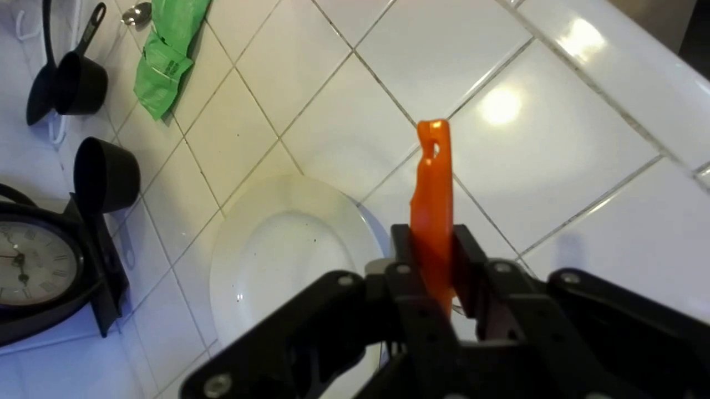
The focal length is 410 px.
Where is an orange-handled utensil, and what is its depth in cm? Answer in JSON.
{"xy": [432, 200], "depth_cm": 15.7}
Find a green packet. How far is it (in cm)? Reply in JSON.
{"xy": [163, 64], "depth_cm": 48.4}
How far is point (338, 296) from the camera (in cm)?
11.3
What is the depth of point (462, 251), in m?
0.149
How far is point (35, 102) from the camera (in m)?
0.653
